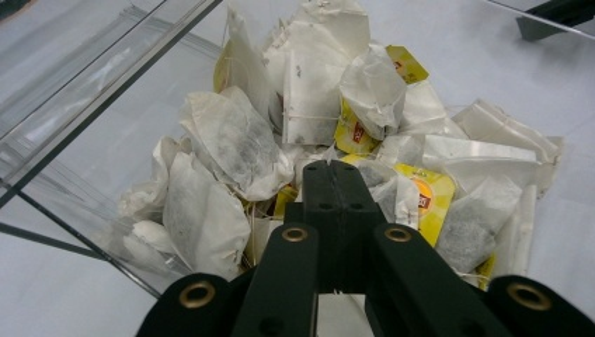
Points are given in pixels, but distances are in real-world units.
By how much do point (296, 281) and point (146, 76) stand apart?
229 mm

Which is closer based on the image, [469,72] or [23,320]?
[23,320]

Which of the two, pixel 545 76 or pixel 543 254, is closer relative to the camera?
pixel 543 254

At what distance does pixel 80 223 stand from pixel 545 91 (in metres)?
0.321

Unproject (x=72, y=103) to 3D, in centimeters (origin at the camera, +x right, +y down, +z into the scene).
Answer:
(-16.5, -4.8, 22.3)

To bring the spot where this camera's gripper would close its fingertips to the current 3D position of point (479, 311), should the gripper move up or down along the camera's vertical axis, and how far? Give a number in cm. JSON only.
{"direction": "down", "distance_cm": 1.7}

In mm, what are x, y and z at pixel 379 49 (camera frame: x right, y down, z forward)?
(31, -44, 113)

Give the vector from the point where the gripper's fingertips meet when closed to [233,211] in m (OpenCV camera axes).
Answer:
(-0.034, 0.009, 0.000)

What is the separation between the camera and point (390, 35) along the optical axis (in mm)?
242

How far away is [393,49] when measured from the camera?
0.438 feet

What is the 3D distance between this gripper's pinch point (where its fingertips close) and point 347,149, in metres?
0.040

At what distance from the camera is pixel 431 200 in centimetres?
11.3

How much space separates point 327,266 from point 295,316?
33 millimetres

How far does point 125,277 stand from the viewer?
171 mm

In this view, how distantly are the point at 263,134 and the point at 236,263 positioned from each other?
5.5cm

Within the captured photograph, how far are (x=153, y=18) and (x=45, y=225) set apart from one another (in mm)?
183

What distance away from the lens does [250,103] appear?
0.143m

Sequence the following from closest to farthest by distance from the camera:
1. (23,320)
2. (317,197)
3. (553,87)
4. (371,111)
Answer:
(317,197) < (371,111) < (23,320) < (553,87)

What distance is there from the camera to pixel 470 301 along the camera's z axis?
0.051m

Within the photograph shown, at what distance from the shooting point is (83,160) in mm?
202

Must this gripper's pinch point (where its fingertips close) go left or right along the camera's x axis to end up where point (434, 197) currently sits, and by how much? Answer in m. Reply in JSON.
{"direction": "right", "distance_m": 0.042}

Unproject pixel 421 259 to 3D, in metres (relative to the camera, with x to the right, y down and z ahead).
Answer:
(0.026, 0.019, 0.063)

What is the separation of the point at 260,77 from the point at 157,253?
0.305 feet

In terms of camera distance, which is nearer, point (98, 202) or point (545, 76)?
point (98, 202)

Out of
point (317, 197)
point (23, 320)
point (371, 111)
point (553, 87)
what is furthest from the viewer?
point (553, 87)

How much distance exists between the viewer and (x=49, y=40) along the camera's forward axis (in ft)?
0.829

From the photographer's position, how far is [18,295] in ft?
0.556
